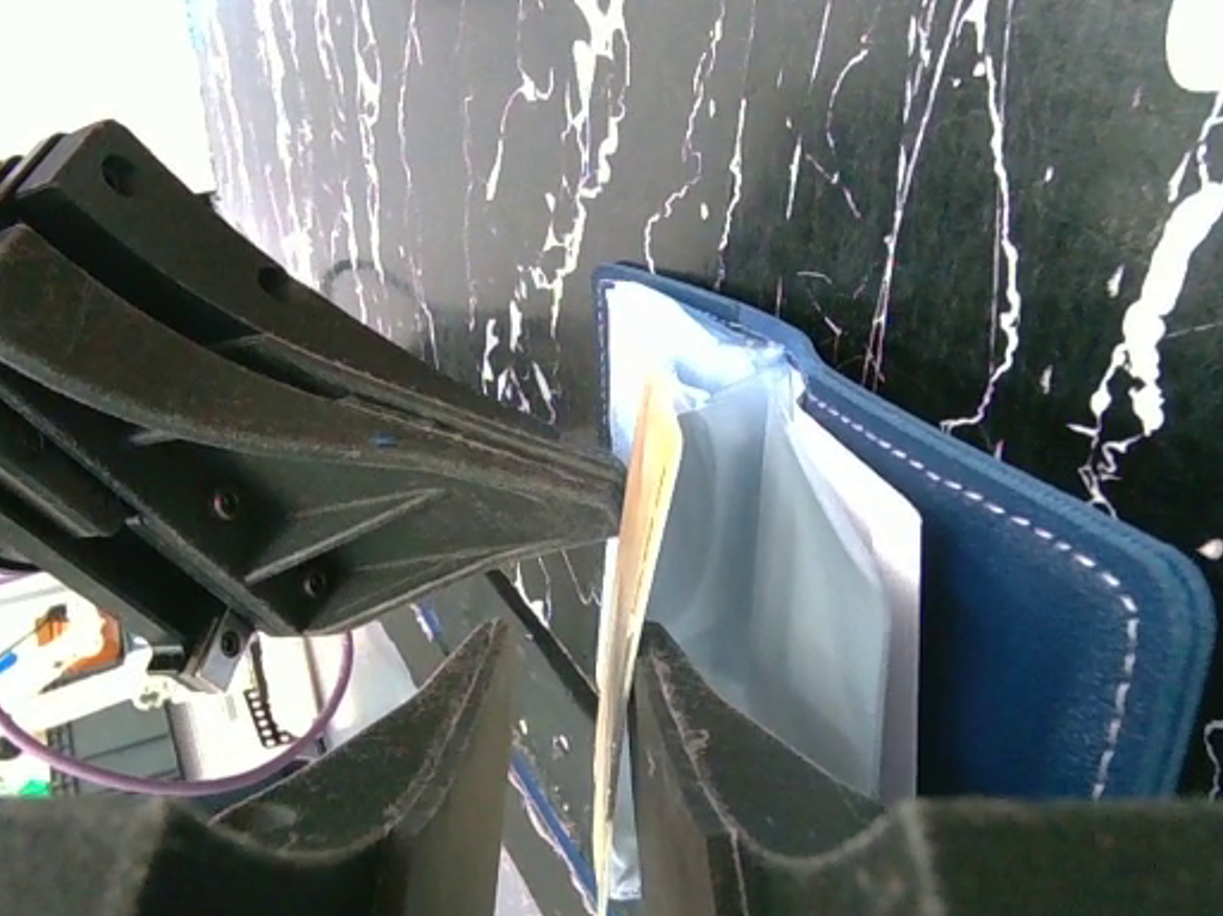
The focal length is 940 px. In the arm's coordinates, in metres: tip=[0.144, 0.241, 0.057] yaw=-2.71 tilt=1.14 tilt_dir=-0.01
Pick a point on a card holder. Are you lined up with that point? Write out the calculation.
Card holder: pixel (1066, 626)
Where the gripper would land if lowered straight down: (796, 576)
Offset right in the image ≈ 0.059 m
Offset up in the image ≈ 0.029 m, ignoring height (the point only appears below the landing spot because of the viewpoint)
Image right, in the arm's axes = (cos(yaw), sin(yaw)) = (cos(-2.71), sin(-2.71)) = (-0.908, -0.418)
Image up, in the arm's axes = (-sin(yaw), cos(yaw)) = (0.418, -0.908)
Move = offset right × image right + offset up × image up = 0.059 × (-0.908, -0.418) + 0.029 × (0.418, -0.908) = (-0.041, -0.051) m
Goal = tip + move = (0.144, 0.241) + (-0.041, -0.051) = (0.103, 0.190) m
Distance to move = √((-0.041)² + (-0.051)²) = 0.065 m
Lined up (within 0.02 m)? 0.065 ≥ 0.02, so no
